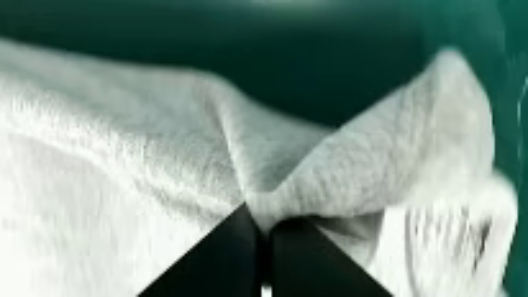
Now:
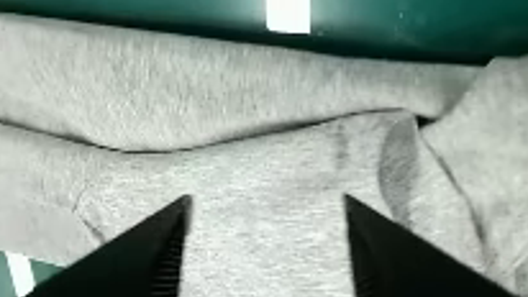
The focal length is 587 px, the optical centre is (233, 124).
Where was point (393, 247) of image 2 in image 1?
on the gripper
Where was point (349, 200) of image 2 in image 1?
on the gripper
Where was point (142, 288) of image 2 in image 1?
on the gripper
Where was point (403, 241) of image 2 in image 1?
on the gripper
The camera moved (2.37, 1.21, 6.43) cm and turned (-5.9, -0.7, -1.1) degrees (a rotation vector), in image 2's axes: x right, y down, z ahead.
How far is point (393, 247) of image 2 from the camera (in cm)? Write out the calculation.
Match in image 1: it moves with the camera, so can't triangulate
Estimated depth ≈ 12.8 cm
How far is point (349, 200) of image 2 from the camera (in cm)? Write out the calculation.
Match in image 1: it moves with the camera, so can't triangulate
Estimated depth ≈ 16.2 cm
